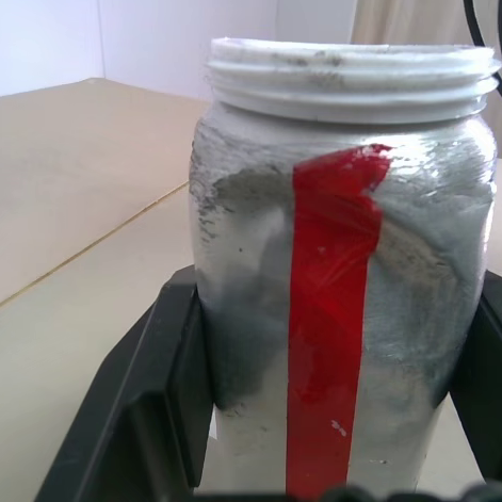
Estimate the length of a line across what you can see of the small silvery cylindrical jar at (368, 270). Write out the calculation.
Actual size ≈ 4.7 cm
Edge pixels: (195, 263), (482, 275)
Size in the image = √((482 − 195)² + (275 − 263)²) = 287 px
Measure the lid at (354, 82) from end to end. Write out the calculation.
Actual size ≈ 4.2 cm
Edge pixels: (209, 78), (496, 86)
Size in the image = √((496 − 209)² + (86 − 78)²) = 287 px
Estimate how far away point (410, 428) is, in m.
0.077
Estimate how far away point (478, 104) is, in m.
0.061
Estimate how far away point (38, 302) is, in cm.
24.2
